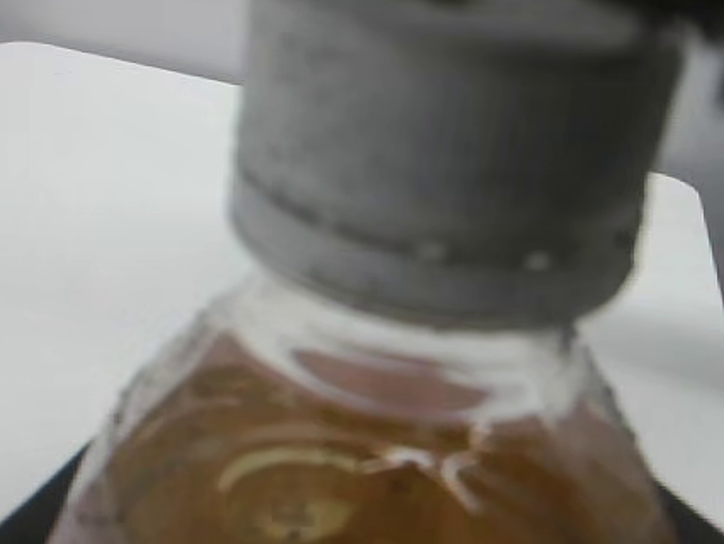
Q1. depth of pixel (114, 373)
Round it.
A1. about 37 centimetres

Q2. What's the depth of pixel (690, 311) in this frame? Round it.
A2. about 48 centimetres

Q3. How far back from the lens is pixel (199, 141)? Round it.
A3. about 62 centimetres

